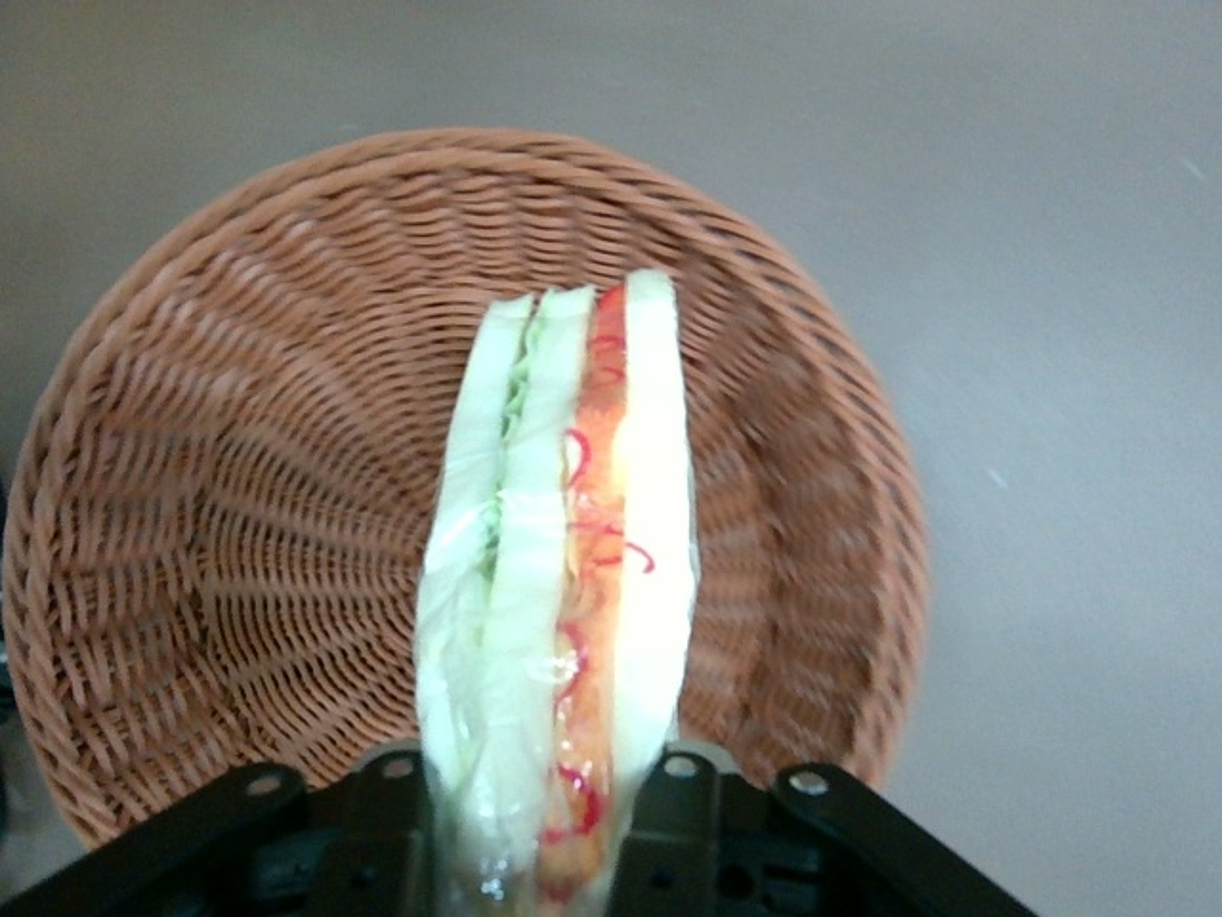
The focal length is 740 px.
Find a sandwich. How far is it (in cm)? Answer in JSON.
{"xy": [566, 554], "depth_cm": 12.9}
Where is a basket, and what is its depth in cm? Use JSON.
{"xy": [230, 497], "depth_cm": 27.2}
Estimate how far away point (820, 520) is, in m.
0.25
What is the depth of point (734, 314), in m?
0.24
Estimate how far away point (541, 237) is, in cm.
25.1
